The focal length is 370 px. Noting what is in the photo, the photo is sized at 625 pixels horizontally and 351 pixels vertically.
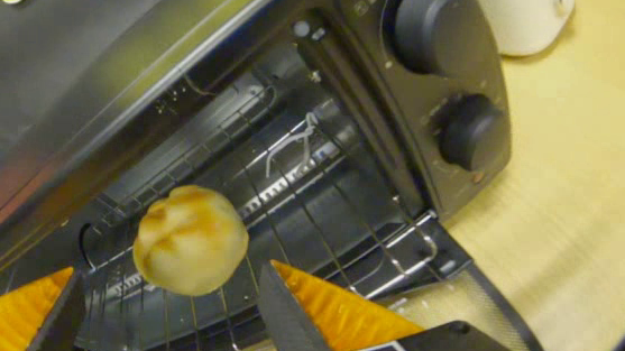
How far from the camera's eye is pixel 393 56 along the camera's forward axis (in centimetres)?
11.7

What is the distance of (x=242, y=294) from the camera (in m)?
0.22

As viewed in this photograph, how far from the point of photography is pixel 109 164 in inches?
3.90

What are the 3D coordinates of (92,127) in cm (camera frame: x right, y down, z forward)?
(-6.8, -1.7, 9.9)

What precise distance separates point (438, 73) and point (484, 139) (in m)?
0.05

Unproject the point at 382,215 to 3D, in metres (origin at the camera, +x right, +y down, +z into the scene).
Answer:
(0.040, 0.026, 0.205)

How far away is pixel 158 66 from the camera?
95 millimetres

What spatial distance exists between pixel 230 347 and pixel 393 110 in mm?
166

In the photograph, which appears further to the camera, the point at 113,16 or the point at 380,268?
the point at 113,16

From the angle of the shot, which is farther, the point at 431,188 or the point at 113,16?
the point at 113,16

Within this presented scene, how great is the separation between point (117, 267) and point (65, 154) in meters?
0.21

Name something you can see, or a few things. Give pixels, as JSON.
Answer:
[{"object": "pale wooden table", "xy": [599, 169]}]

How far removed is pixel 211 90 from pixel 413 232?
0.445ft

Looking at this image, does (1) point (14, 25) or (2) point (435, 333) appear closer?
(2) point (435, 333)

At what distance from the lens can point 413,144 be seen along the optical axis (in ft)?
0.48

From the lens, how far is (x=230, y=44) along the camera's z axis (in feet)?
0.31

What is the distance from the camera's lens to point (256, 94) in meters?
0.33

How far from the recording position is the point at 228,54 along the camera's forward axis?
0.10 metres
